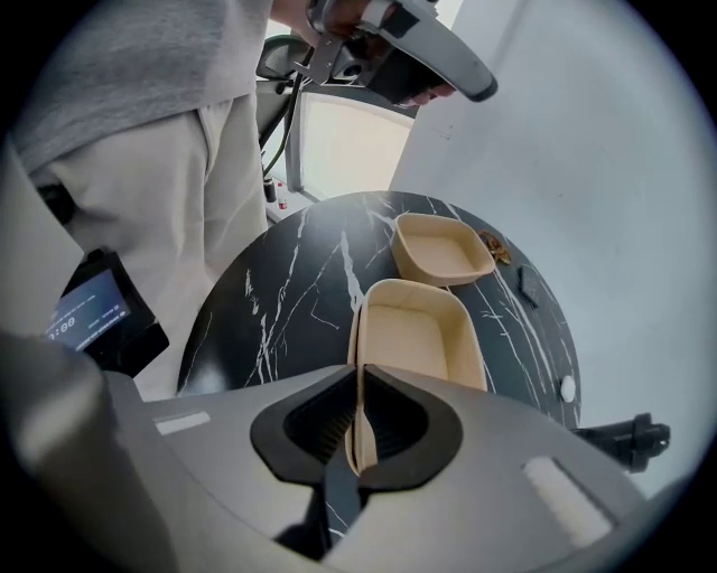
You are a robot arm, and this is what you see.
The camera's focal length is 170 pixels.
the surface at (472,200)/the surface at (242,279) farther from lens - The surface at (472,200).
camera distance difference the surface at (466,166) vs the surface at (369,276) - 12 cm.
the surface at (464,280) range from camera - 24 cm.
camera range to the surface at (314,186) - 122 cm.
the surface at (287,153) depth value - 101 cm.
